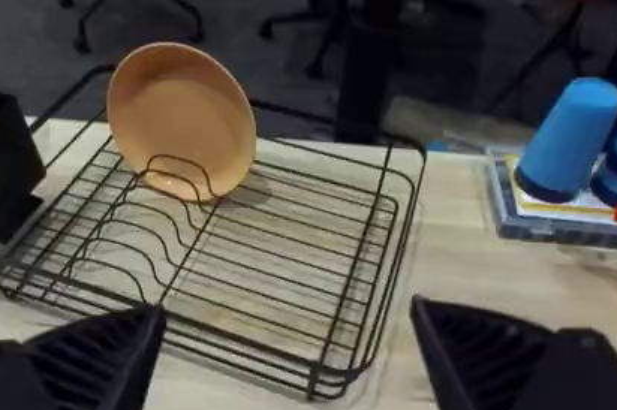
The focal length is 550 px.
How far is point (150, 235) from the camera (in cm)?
60.7
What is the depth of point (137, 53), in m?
0.56
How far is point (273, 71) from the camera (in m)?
2.36
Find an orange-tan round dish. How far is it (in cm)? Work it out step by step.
Pixel: (181, 121)
Endpoints: (181, 44), (181, 199)
Size in the image = 199 - 44 = 155 px
True size ≈ 17.1 cm
Depth = focal length · true size / size in the image = 550 · 17.1 / 155 = 60.7 cm
